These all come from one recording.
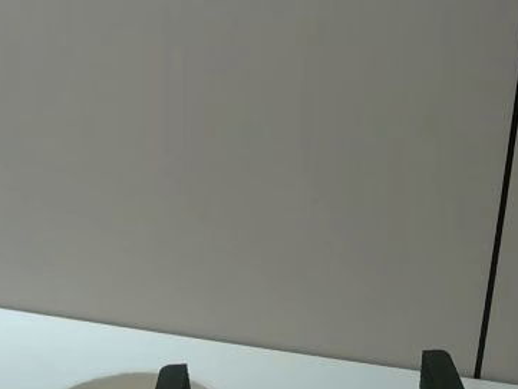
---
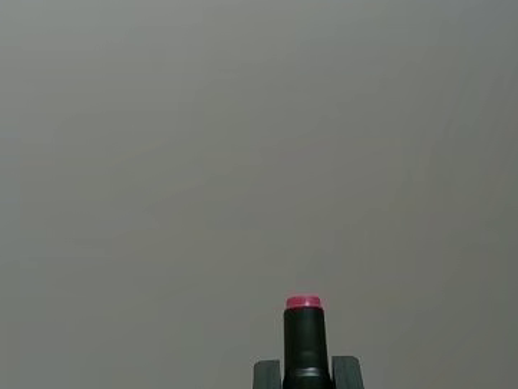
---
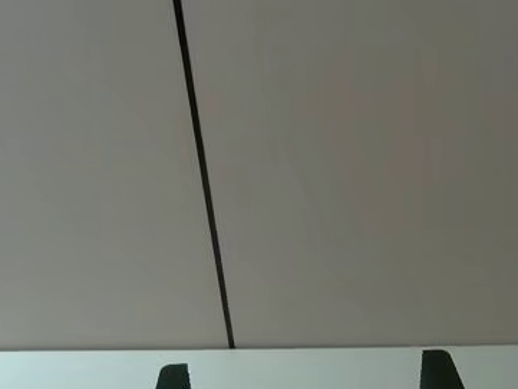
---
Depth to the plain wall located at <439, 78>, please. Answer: about 297 mm
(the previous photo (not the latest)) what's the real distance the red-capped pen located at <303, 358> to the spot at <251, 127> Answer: about 254 mm
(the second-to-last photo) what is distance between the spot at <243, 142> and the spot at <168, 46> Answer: about 92 mm
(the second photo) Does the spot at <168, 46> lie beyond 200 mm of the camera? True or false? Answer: true
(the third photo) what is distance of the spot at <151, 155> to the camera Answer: about 344 mm
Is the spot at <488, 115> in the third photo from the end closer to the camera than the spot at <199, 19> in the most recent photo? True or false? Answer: false
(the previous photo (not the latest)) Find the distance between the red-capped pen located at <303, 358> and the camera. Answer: about 149 mm
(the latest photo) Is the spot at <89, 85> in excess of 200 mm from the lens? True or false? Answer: true
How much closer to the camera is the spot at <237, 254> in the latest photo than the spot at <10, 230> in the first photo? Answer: 111 mm
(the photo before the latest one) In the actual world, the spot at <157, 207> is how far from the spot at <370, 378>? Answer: about 186 mm
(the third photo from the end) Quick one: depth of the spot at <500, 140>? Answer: about 349 mm
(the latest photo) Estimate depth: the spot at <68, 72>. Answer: about 316 mm
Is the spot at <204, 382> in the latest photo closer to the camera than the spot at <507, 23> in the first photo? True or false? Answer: false
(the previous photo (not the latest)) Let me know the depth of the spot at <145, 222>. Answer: about 407 mm
